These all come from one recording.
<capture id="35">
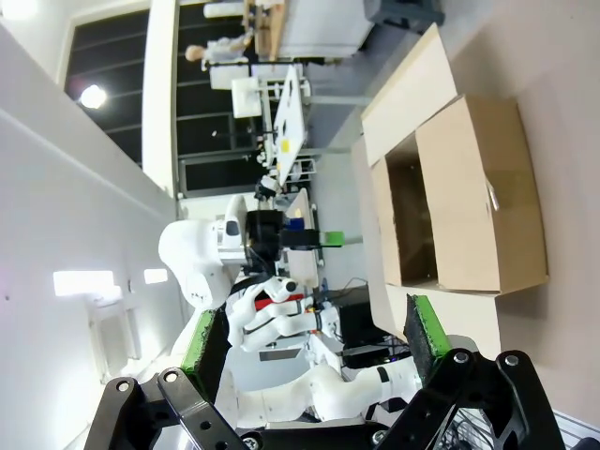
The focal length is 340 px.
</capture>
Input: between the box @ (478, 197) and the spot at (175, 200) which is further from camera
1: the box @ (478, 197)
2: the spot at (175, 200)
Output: 2
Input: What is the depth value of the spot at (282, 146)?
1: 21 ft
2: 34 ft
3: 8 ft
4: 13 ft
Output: 3
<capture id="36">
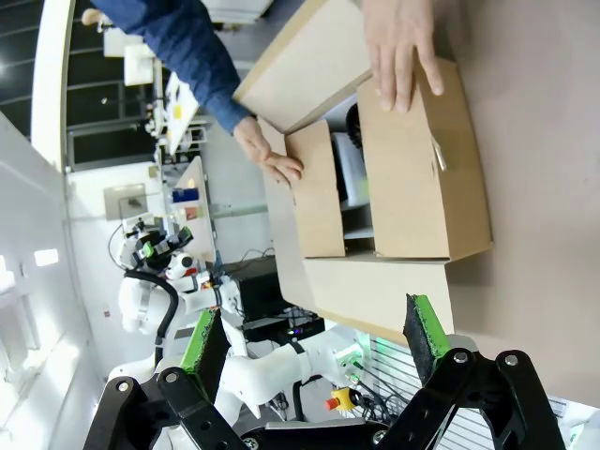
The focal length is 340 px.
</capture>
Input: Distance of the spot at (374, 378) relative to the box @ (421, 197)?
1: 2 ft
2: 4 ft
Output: 1
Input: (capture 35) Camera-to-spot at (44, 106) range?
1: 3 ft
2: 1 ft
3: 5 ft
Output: 3
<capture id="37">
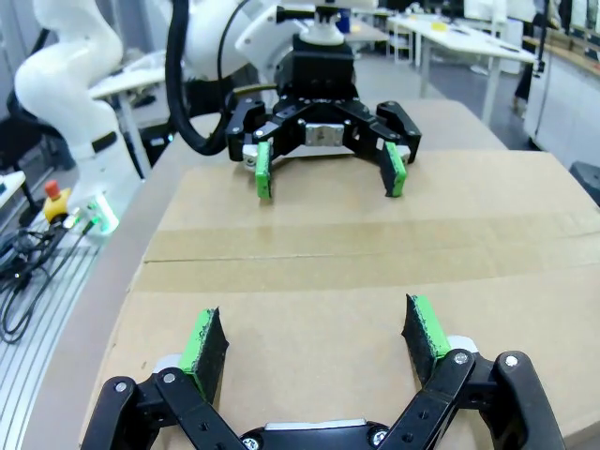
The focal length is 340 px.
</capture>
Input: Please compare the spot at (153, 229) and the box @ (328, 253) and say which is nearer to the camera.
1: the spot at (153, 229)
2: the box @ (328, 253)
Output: 2
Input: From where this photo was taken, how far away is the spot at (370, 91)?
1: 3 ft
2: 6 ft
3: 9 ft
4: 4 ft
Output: 3
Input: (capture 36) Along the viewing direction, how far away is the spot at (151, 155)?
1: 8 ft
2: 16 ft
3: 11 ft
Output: 2
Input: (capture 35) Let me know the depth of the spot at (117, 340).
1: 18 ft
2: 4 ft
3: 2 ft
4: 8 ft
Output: 4
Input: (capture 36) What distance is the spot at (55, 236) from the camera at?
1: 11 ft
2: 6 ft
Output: 1
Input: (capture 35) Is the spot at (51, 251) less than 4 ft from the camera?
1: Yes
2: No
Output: 2
